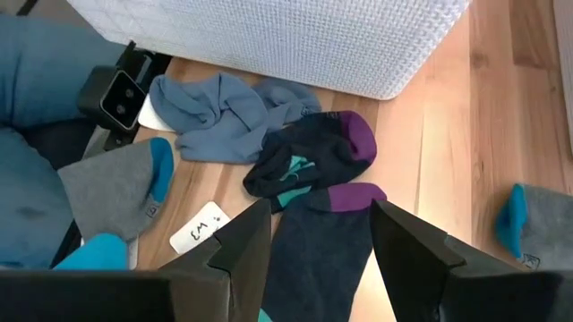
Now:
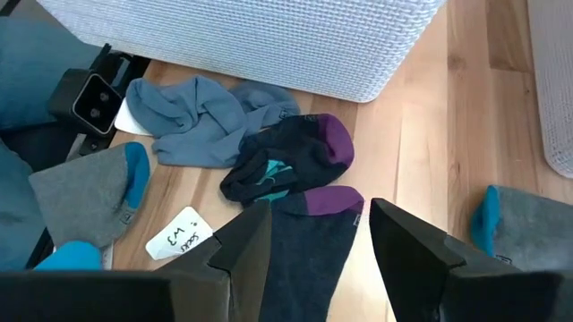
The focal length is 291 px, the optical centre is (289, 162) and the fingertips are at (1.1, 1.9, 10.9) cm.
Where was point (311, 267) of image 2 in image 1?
[334, 263]
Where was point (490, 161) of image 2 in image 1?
[515, 159]
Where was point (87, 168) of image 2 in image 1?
[113, 163]
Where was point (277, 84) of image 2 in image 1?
[298, 81]
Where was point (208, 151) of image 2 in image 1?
[230, 147]
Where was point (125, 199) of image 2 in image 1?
[151, 194]
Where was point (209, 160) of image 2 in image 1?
[232, 156]
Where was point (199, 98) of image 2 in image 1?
[222, 95]
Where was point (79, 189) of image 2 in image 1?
[105, 183]
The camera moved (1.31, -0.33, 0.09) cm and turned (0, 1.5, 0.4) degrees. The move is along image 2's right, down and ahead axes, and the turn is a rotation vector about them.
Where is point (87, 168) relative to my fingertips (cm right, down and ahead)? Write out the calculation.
In image 1: (113, 163)
Lens distortion: small, but the shift is too small to rely on once the turn is undone
Depth: about 23.7 cm
Right of the camera: about -16.7 cm
Down from the camera: about 0.5 cm
Offset = (right, down, depth) - fingertips = (-16.7, 0.5, 23.7) - (1.1, 1.9, 10.9) = (-17.8, -1.4, 12.8) cm
Would the fingertips close on that exact spot? no
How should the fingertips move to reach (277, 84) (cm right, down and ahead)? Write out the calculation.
In image 1: (298, 81)
Lens distortion: small
With the camera's turn undone = (298, 81) rotated by (0, -1.5, -0.4) degrees = (290, 81)
Shift in x = 290 - 277 = 13 px
Pixels from centre = 290 - 289 = 1 px
Depth = (focal length * move right - pixels from centre * move ahead) / shift = (291 * 1.31 - 1 * 0.09) / 13 = (381.21 - 0.09) / 13 = 381.12 / 13 = 29.3 cm
Right of the camera = (x - centre x) * depth / focal length = (277 - 289) * 29.3 / 291 = -1.2 cm
Down from the camera = (y - centre y) * depth / focal length = (84 - 162) * 29.3 / 291 = -7.9 cm
Offset = (right, down, depth) - fingertips = (-1.2, -7.9, 29.3) - (1.1, 1.9, 10.9) = (-2.3, -9.8, 18.4) cm
Would the fingertips close on that exact spot? no
